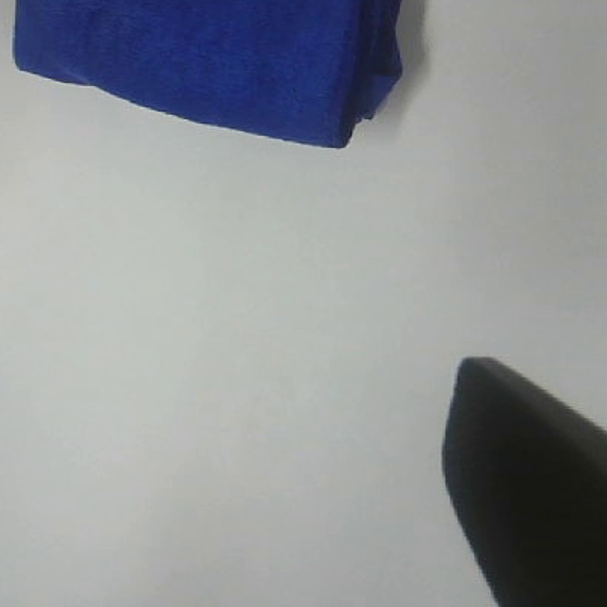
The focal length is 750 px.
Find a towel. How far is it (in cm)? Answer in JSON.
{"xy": [221, 3], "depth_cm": 28.0}
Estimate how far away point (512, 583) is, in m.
0.101
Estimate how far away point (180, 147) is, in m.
0.354
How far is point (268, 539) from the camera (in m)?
0.360
